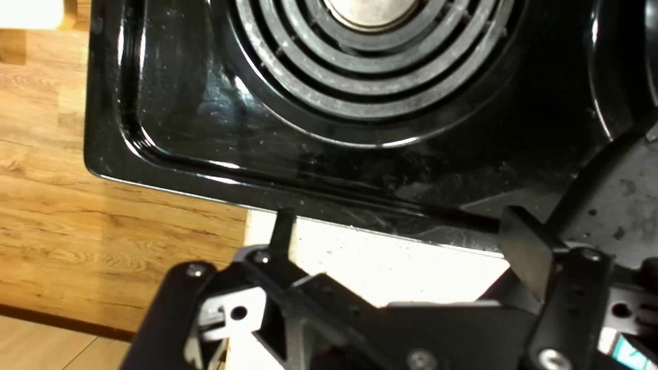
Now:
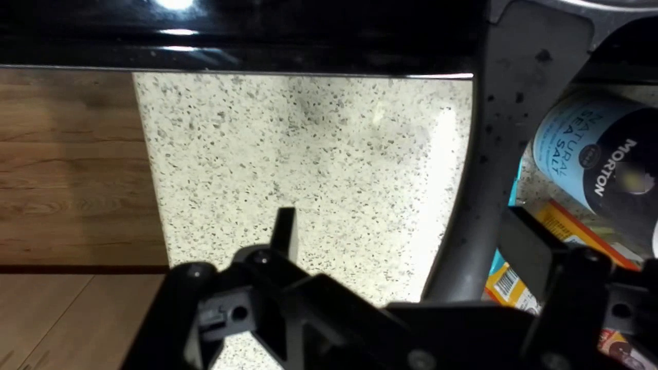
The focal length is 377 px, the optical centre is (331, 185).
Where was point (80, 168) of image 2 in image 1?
[118, 224]
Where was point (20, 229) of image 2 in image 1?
[40, 273]
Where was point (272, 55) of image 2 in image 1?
[421, 224]
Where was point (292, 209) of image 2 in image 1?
moved
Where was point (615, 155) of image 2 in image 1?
out of view
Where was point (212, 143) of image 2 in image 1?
hidden
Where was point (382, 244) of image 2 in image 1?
out of view
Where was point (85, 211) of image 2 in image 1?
[108, 267]
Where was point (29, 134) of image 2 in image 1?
[81, 184]
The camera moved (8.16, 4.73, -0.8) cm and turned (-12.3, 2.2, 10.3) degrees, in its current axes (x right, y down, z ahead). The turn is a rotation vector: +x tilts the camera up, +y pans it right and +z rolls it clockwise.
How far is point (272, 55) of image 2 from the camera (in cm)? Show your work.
In image 1: (421, 224)
Lens distortion: small
Corrected for the turn = (421, 224) rotated by (12.3, -2.2, -10.3) degrees = (405, 128)
Parallax in x = 405 − 272 = 133 px
Pixels from centre = 405 − 331 = 74 px
Depth = (focal length × move right − pixels from centre × move ahead) ÷ parallax = (377 × 8.16 − 74 × (-0.8)) ÷ 133 = (3076.32 − (-59.2)) ÷ 133 = 3135.52 ÷ 133 = 23.6 cm
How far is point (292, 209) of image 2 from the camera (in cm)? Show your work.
In image 1: it moved, so can't triangulate
Estimated depth ≈ 14.9 cm
